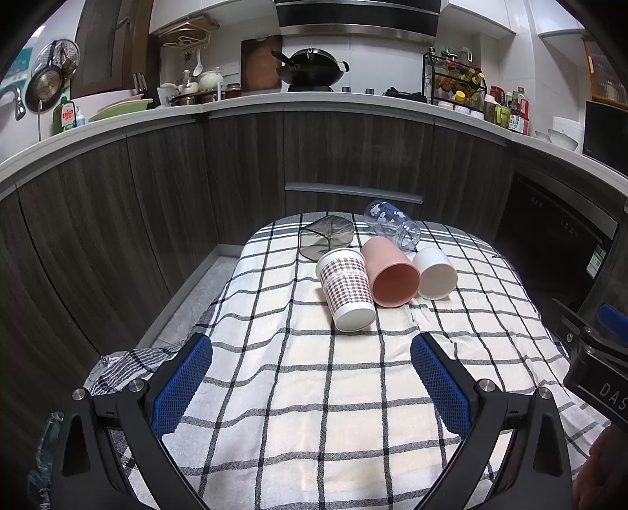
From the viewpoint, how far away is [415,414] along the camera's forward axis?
19.8cm

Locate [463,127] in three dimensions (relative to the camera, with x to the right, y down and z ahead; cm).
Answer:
(59.7, -54.3, 69.3)

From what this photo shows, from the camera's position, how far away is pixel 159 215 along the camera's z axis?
29.71 inches

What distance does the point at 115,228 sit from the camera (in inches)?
21.73

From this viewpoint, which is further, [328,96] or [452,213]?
[452,213]

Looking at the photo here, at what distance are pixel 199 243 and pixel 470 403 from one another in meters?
1.169

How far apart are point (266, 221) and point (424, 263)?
0.894 metres

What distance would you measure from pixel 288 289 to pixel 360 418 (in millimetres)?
215

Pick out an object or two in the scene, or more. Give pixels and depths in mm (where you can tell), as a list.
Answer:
- checked cloth [314, 392]: 227 mm
- pink cup [390, 274]
- pale counter [251, 101]: 776 mm

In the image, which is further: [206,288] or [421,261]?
[206,288]

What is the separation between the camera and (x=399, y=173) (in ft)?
2.879

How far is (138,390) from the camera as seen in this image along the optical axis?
5.9 centimetres

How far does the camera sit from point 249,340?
282 millimetres

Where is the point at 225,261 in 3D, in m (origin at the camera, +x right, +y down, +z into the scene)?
(-0.465, -0.025, 1.263)

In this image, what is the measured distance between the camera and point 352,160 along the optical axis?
0.887 meters

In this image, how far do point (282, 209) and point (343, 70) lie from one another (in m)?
0.769

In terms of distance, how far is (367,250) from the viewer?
0.370m

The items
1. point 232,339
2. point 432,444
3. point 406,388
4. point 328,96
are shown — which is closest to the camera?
point 432,444
